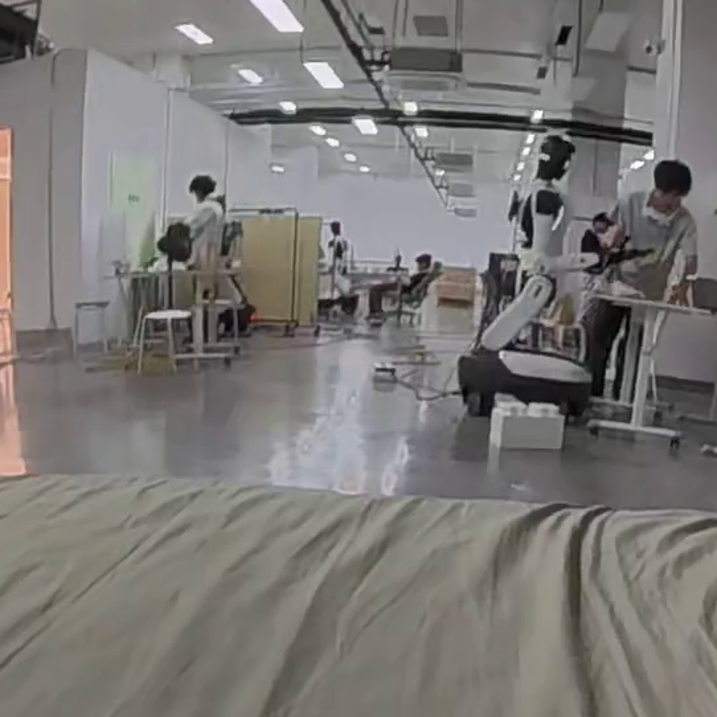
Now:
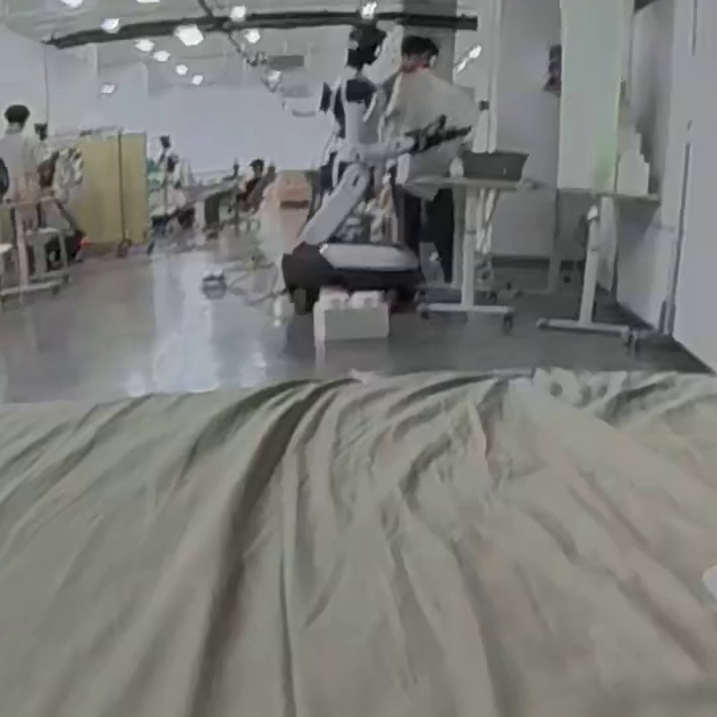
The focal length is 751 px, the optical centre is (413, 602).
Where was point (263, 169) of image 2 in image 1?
[430, 265]
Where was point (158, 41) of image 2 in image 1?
[330, 127]
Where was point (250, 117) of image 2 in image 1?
[414, 211]
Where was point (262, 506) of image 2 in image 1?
[585, 630]
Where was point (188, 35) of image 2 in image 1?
[364, 124]
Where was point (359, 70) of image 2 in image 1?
[549, 183]
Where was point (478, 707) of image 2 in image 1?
out of view
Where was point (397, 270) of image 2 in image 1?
[574, 384]
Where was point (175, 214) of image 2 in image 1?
[339, 300]
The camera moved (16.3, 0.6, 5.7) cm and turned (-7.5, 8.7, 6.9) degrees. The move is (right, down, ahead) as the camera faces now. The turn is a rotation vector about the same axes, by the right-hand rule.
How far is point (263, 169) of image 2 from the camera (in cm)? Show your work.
Match in image 1: (430, 265)
Lens distortion: too large to triangulate
Depth by eye ≈ 583.4 cm
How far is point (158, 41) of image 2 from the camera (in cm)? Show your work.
Match in image 1: (330, 127)
Lens distortion: too large to triangulate
Depth by eye ≈ 540.3 cm
